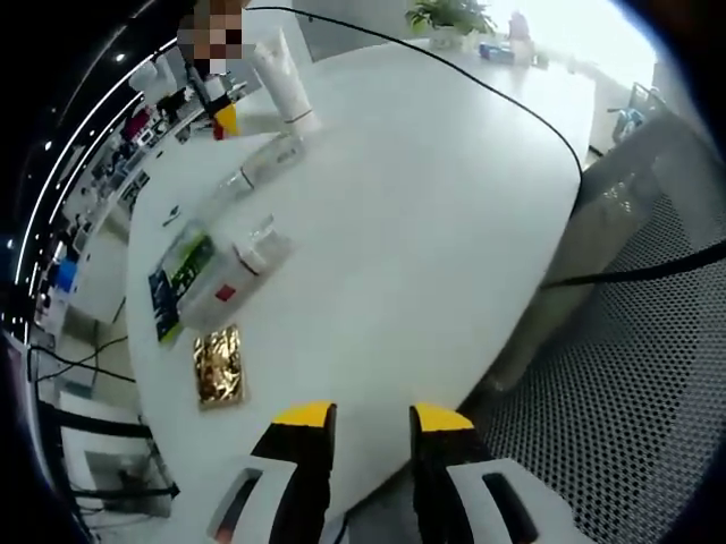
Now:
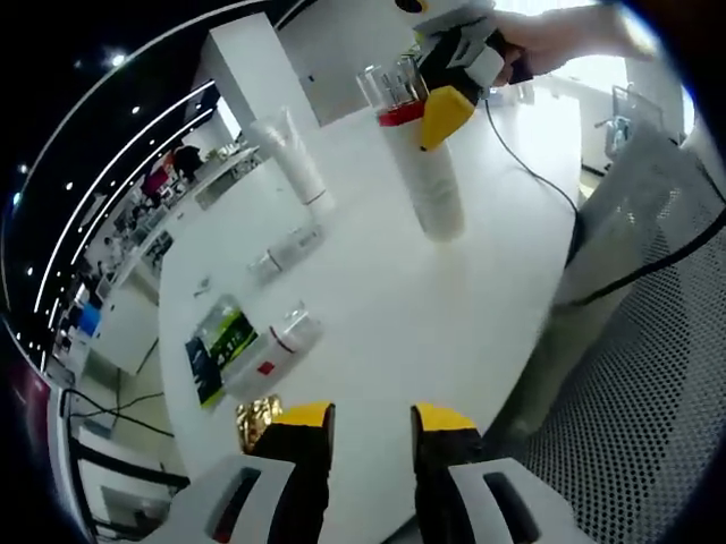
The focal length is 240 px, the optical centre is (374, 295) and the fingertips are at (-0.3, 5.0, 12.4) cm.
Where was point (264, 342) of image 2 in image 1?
[225, 263]
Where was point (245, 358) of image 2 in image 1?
[202, 283]
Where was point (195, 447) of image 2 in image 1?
[154, 390]
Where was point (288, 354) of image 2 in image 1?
[251, 276]
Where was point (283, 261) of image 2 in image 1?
[256, 178]
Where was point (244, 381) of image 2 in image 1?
[201, 309]
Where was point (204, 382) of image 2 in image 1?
[163, 316]
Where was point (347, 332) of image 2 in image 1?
[320, 251]
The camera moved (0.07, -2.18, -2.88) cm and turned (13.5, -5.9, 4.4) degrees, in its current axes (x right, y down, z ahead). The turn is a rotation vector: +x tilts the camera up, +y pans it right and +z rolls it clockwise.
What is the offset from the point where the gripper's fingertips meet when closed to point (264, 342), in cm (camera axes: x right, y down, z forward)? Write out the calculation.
Same point in image 1: (225, 263)
Lens distortion: too large to triangulate
Depth by eye ≈ 20.3 cm
Right of the camera ≈ -10.1 cm
Down from the camera ≈ 4.4 cm
Offset = (right, down, depth) - fingertips = (-10.1, 4.4, 20.3) - (-0.3, 5.0, 12.4) = (-9.8, -0.6, 7.9) cm
Is that point where the fingertips would close? no
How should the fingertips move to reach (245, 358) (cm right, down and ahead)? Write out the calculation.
Same point in image 1: (202, 283)
Lens distortion: too large to triangulate
Depth by eye ≈ 19.9 cm
Right of the camera ≈ -12.2 cm
Down from the camera ≈ 6.0 cm
Offset = (right, down, depth) - fingertips = (-12.2, 6.0, 19.9) - (-0.3, 5.0, 12.4) = (-11.9, 1.0, 7.5) cm
Is that point where the fingertips would close? no
